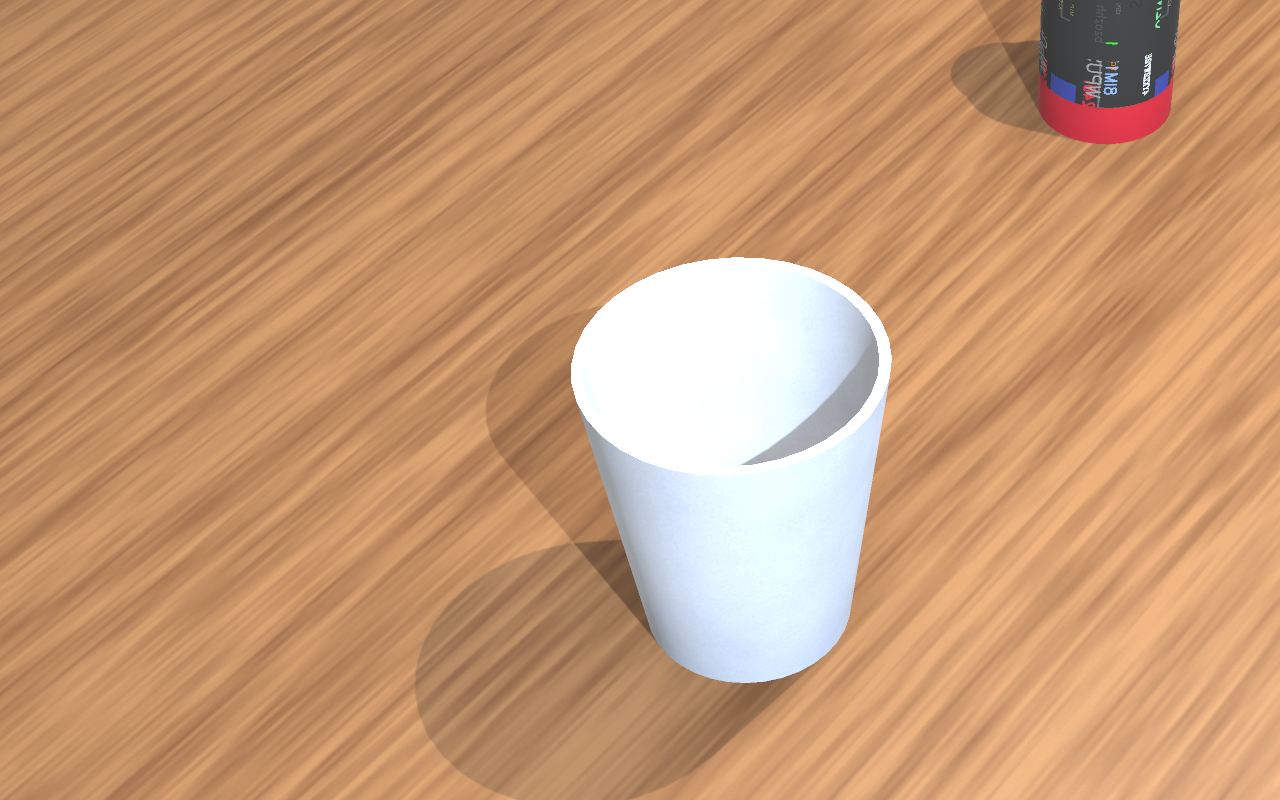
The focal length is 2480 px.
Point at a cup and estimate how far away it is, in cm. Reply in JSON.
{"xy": [729, 400], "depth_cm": 67.7}
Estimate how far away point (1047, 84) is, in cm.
82.2
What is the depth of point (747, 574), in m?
0.628
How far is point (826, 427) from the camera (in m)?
0.668
